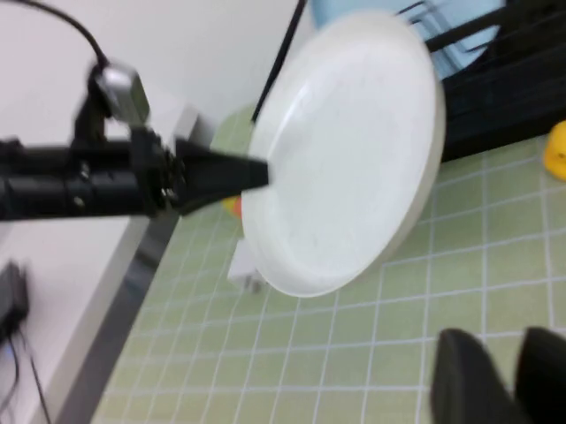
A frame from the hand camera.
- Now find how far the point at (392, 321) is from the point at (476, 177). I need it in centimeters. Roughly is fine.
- 15cm
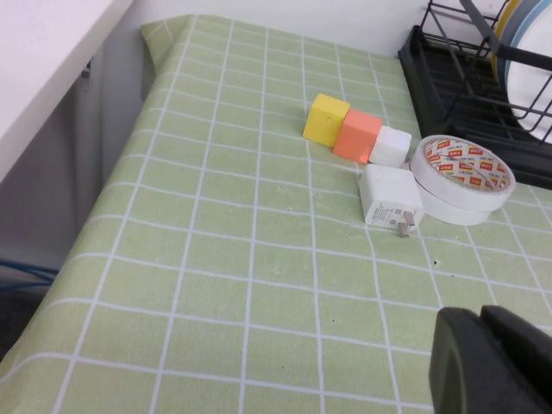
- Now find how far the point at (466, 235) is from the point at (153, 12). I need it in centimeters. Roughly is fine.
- 51cm
